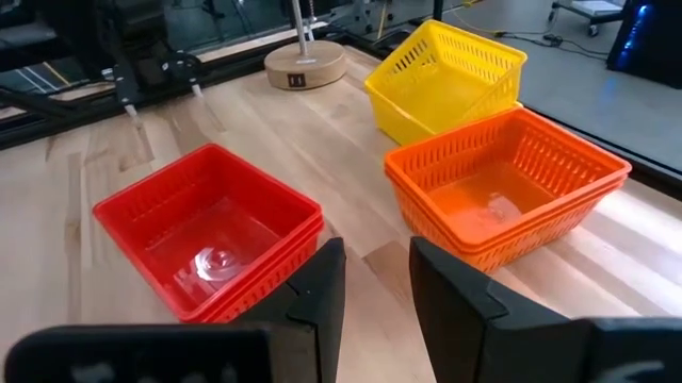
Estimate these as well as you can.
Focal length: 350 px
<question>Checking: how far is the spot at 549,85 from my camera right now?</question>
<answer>239.0 centimetres</answer>
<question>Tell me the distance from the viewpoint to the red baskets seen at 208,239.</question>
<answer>31.9 centimetres</answer>
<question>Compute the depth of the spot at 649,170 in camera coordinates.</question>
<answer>33.7 centimetres</answer>
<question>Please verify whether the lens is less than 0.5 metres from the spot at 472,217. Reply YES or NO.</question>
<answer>YES</answer>
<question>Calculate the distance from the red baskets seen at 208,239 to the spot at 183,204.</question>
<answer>4.0 centimetres</answer>
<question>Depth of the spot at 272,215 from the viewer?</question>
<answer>30.6 centimetres</answer>
